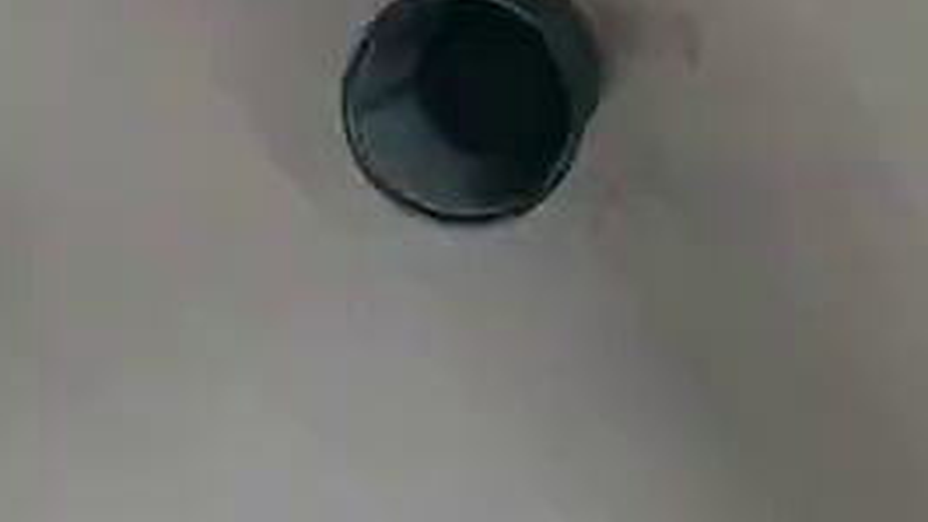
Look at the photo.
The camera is 23 inches above the table.
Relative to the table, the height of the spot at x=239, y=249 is 0 inches.
